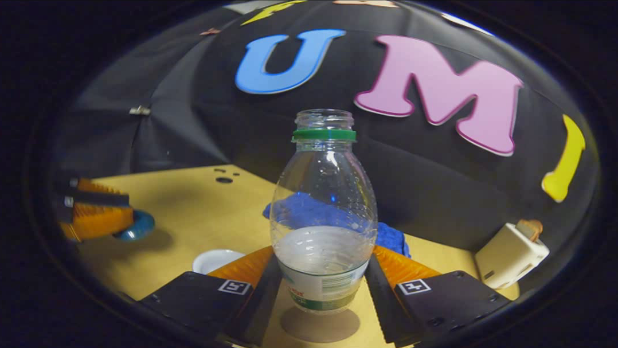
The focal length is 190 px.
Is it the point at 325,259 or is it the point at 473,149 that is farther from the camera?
the point at 473,149

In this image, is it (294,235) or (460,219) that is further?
(460,219)

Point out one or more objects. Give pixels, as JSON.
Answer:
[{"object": "coaster", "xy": [320, 324]}, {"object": "water bottle", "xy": [323, 210]}, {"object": "white toaster", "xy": [511, 255]}]

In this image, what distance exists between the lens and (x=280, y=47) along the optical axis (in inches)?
15.32

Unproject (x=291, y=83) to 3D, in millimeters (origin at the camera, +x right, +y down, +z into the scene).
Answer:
(-51, -273, 427)

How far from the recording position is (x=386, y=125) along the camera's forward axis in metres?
0.375

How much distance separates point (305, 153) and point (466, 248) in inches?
26.70

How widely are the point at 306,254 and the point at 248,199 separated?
1.234ft

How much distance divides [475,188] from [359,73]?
1.422 feet

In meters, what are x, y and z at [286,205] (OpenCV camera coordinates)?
(-0.012, 0.019, 0.094)

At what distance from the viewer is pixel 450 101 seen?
28.1cm

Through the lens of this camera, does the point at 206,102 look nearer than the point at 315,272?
No

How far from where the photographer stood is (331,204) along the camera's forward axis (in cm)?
8.8

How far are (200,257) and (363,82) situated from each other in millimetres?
481

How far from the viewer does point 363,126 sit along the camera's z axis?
0.401 metres

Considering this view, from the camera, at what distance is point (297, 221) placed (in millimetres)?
90

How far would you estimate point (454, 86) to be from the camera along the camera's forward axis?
26.3 centimetres

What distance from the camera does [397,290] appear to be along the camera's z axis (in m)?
0.063
